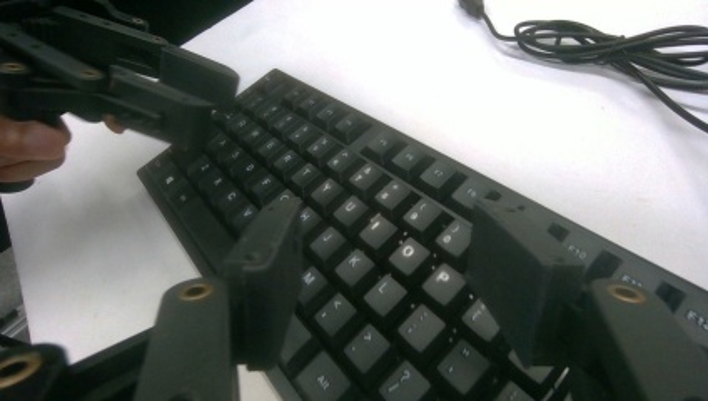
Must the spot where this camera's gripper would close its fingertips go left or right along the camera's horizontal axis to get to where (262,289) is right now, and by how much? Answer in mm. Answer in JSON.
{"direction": "left", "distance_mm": 24}

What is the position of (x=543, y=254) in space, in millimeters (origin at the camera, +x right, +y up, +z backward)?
(37, -11, -71)

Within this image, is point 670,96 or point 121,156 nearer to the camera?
point 670,96

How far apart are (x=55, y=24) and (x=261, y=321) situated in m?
0.200

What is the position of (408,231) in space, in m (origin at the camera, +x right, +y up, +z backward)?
(0.025, -0.014, -0.163)

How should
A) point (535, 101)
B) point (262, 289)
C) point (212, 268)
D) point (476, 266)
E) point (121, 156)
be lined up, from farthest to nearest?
point (121, 156), point (535, 101), point (212, 268), point (476, 266), point (262, 289)

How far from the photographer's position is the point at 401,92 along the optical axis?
0.837 ft

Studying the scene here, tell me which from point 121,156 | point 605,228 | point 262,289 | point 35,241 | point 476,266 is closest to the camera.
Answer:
point 262,289

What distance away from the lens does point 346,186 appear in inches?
7.42

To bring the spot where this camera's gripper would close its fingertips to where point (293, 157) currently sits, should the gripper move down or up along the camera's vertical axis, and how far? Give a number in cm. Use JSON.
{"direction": "up", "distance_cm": 3.1}

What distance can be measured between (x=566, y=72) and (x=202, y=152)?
0.238 m

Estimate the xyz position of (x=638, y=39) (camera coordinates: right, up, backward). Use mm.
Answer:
(160, 91, -202)

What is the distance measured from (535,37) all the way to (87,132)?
14.76 inches

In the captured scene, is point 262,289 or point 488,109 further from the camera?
point 488,109

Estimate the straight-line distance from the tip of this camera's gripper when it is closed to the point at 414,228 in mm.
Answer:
50

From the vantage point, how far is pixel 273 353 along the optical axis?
67 millimetres

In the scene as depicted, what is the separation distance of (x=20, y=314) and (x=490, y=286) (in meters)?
1.438

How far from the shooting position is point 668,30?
0.640 feet

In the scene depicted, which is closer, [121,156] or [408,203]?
[408,203]

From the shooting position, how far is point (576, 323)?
67 millimetres

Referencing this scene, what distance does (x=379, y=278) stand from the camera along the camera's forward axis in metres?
0.152

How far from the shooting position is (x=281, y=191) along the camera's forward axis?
0.641 ft

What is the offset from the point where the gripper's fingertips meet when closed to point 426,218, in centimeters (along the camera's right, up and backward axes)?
(2.3, -0.1, -4.8)

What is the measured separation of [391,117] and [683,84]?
0.521 feet

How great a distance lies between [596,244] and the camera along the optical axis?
0.440ft

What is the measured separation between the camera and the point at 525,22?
0.251 metres

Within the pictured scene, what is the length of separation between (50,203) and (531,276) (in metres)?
0.336
